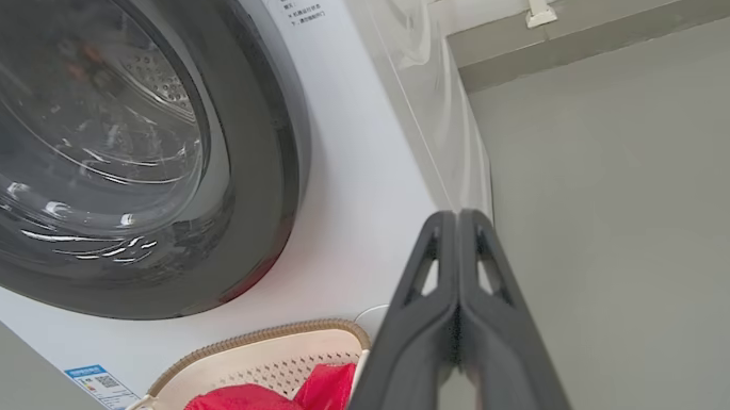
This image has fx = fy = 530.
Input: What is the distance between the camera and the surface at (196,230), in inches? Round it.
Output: 22 inches.
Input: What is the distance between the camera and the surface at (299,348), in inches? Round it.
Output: 26 inches.
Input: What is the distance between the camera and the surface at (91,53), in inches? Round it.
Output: 20 inches.
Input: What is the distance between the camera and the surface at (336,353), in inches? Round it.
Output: 26 inches.
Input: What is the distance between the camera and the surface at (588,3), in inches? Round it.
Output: 50 inches.
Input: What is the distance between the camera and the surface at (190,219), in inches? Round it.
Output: 23 inches.
